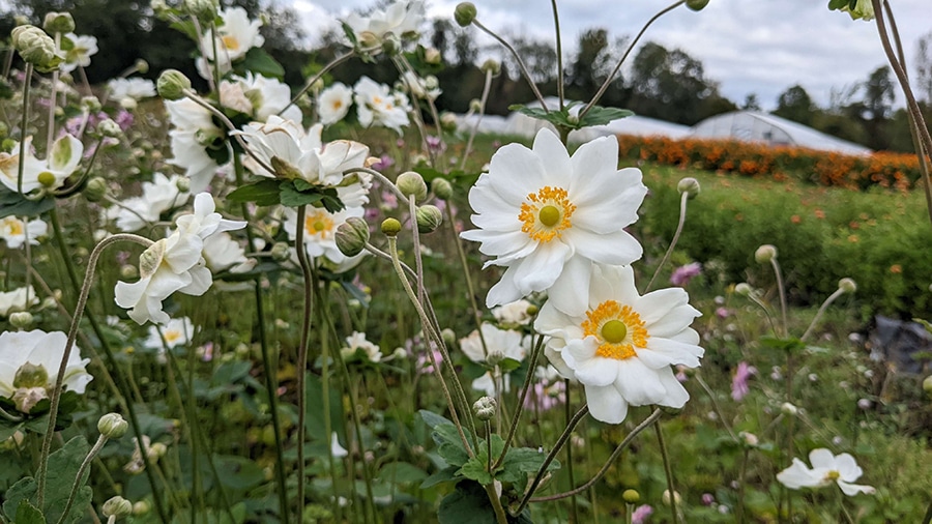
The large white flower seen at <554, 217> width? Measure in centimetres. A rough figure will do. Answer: 7
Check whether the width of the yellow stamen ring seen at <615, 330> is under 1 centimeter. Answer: No.
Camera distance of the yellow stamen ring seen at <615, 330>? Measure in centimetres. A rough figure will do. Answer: 31
